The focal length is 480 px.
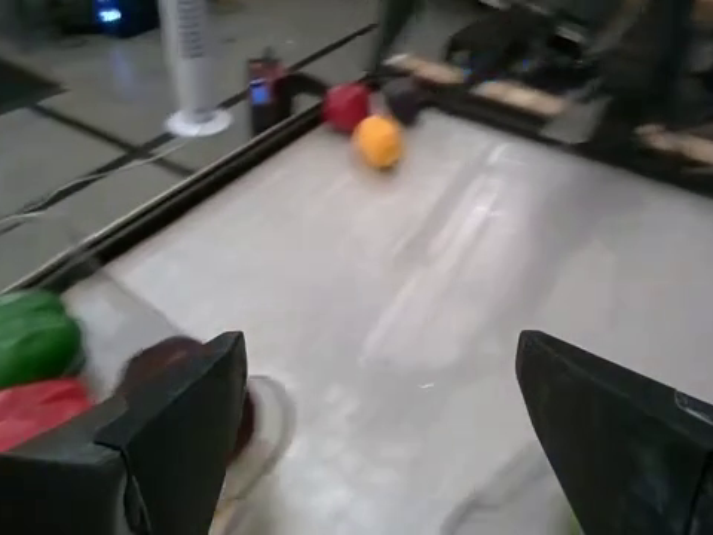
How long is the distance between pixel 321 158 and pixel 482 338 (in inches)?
12.31

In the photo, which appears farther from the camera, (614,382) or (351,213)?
(351,213)

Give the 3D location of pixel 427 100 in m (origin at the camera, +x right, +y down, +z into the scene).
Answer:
(0.107, -0.257, 0.746)

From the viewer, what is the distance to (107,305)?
401 millimetres

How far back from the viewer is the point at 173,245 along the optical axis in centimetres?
46.3

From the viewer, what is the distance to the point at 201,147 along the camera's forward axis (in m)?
2.166

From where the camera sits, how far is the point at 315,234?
0.500 meters

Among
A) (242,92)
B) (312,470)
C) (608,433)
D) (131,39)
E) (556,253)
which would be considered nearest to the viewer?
(608,433)

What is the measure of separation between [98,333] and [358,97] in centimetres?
43.1

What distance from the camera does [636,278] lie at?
0.505 m

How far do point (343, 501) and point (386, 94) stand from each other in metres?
0.546

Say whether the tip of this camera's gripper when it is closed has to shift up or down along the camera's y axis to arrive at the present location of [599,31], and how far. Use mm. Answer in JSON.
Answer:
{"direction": "up", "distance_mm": 165}

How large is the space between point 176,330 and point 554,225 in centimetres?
42.4

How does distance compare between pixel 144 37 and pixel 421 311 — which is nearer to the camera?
pixel 421 311

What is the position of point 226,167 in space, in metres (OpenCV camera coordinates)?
(-0.149, -0.114, 0.544)

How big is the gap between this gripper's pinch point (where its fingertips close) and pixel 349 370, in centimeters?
28.0

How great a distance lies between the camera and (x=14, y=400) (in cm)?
25.6

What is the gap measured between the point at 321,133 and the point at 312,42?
2.906 metres

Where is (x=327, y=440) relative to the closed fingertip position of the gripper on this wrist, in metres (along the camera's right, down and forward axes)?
(-0.027, 0.102, 0.228)

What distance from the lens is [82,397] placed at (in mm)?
276

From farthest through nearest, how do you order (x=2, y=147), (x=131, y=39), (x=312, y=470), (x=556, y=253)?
(x=131, y=39) > (x=2, y=147) > (x=556, y=253) > (x=312, y=470)

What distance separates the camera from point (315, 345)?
0.397 metres

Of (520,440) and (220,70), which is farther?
(220,70)

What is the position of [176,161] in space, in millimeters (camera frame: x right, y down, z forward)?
(-794, -466, 2079)

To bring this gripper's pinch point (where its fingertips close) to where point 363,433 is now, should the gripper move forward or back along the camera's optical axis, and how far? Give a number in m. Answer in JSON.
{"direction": "forward", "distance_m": 0.235}

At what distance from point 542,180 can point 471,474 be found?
422 mm

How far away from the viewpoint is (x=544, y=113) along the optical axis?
0.753 meters
